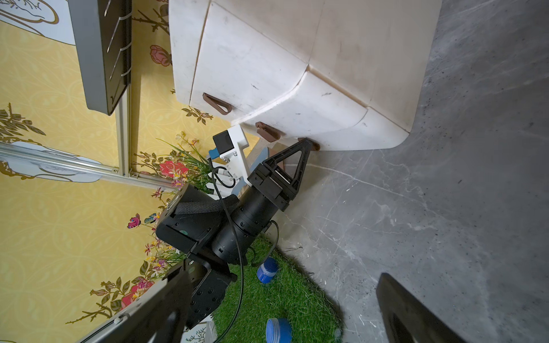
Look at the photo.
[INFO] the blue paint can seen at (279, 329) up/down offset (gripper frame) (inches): 9 down
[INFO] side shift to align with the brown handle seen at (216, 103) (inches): 3 to the left
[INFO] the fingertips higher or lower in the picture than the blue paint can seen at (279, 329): higher
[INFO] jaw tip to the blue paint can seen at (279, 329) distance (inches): 10
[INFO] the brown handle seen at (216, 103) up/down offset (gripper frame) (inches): 2 up
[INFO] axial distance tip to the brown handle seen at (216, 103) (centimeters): 19
